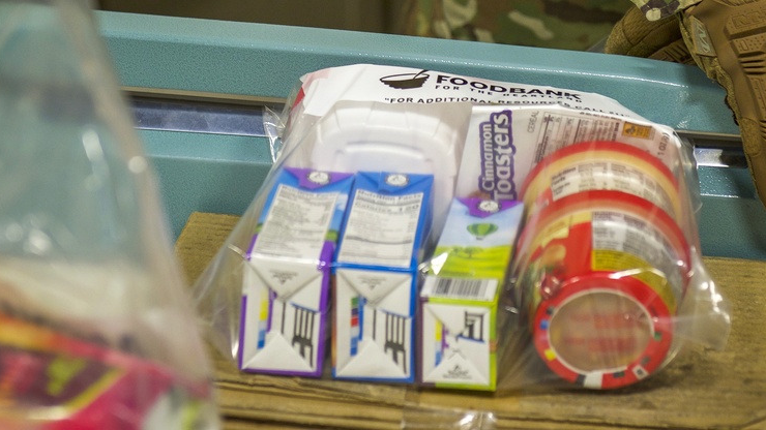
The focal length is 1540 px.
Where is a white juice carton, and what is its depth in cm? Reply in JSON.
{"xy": [379, 277], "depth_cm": 78.2}
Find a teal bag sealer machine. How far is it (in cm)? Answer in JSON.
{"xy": [268, 64], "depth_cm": 94.8}
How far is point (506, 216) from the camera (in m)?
0.840
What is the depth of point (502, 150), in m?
0.868
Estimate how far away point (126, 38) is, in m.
0.950
